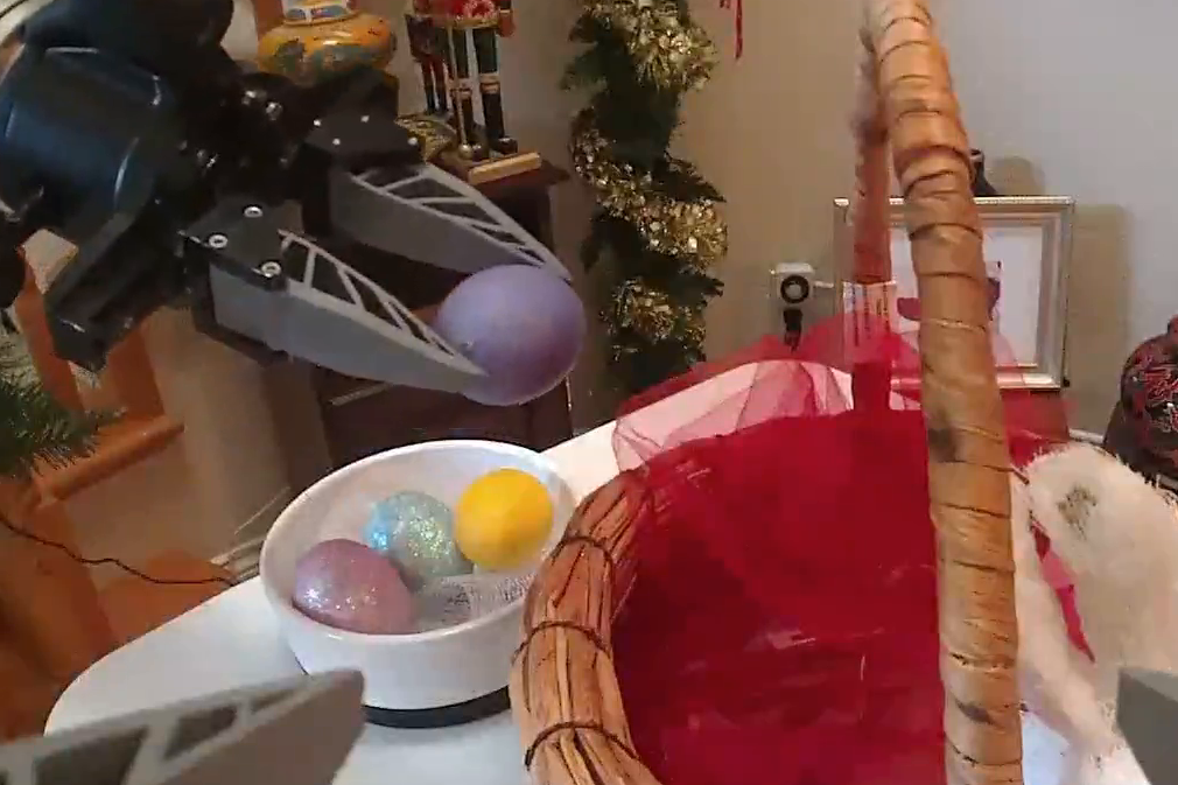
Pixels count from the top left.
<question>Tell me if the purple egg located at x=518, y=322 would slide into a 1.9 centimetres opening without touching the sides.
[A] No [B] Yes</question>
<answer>A</answer>
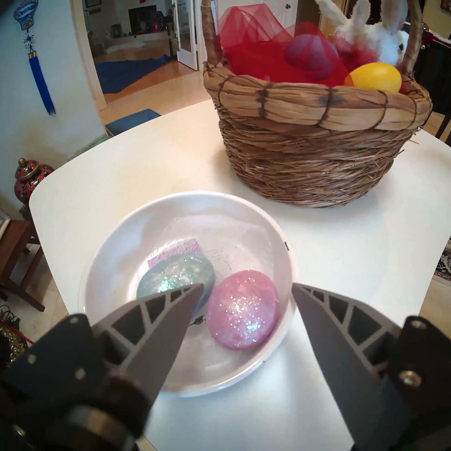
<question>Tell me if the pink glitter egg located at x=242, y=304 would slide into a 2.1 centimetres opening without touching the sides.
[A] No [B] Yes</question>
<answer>A</answer>
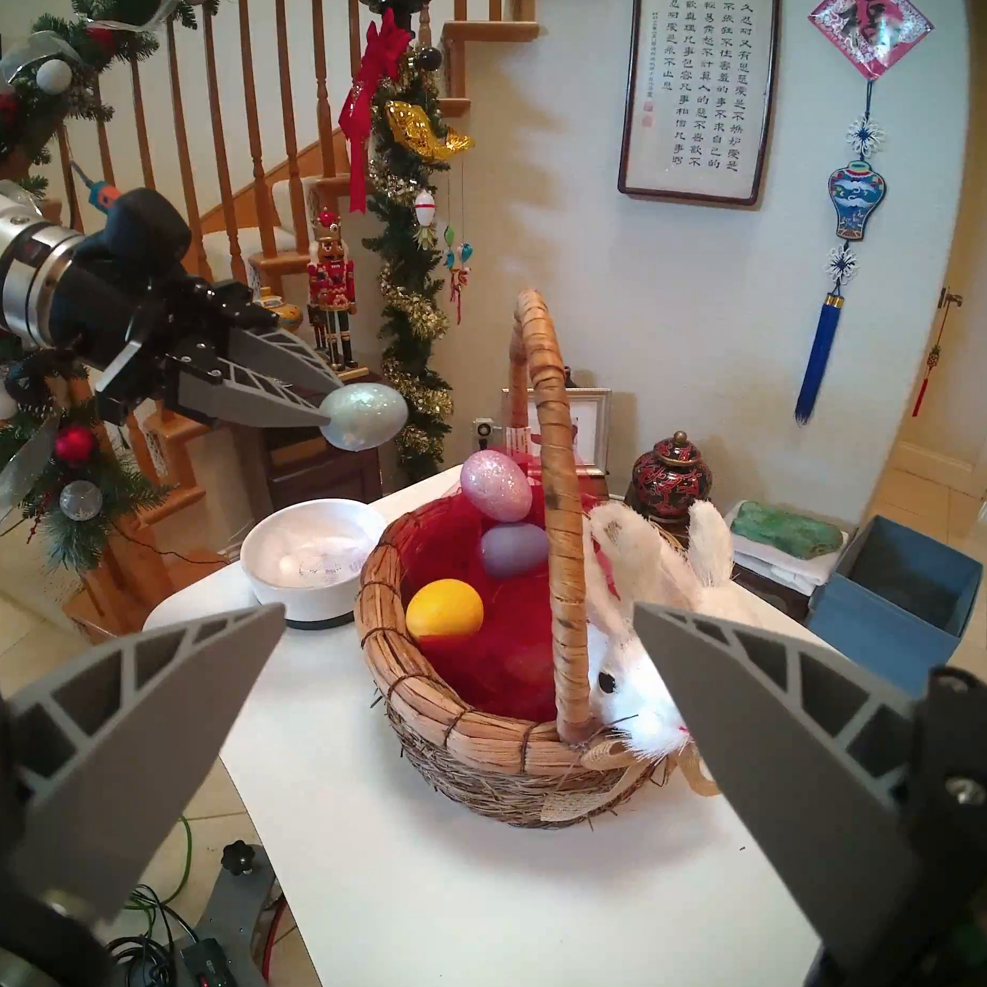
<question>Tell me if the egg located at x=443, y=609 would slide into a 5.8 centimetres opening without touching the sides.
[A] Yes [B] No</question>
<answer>A</answer>
